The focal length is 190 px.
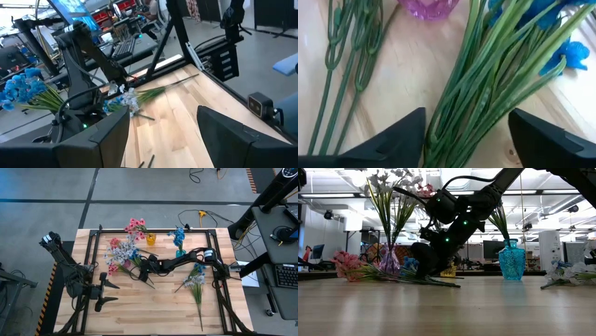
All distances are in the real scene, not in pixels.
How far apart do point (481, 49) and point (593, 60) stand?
0.098 metres

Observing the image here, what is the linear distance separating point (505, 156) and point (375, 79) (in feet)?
0.314

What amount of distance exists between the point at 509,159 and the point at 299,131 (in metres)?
0.123

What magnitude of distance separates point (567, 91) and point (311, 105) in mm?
167

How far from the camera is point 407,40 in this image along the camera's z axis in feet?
0.463

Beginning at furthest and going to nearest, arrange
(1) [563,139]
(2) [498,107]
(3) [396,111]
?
(3) [396,111] → (2) [498,107] → (1) [563,139]

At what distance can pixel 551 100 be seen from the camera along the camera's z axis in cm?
12.1

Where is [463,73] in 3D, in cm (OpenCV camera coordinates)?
(0.9, -0.6, 10.6)

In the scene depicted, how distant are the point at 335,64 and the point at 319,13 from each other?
55mm

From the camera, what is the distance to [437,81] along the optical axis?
12.7 centimetres

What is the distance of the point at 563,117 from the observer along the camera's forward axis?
116 millimetres

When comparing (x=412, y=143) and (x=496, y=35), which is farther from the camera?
(x=496, y=35)

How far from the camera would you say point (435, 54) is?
0.136 meters

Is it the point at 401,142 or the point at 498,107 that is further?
the point at 498,107

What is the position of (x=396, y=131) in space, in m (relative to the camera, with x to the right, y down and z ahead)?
(-0.020, 0.019, 0.074)

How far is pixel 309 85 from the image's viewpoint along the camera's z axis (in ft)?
0.408

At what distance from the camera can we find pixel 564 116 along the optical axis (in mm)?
116

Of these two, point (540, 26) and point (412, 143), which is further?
point (540, 26)

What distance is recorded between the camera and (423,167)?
96 millimetres

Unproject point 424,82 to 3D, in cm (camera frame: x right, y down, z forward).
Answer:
(-1.5, -0.1, 12.6)

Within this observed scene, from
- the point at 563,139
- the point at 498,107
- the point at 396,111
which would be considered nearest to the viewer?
the point at 563,139

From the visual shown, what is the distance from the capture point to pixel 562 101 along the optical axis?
121 millimetres

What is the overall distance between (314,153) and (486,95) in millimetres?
101
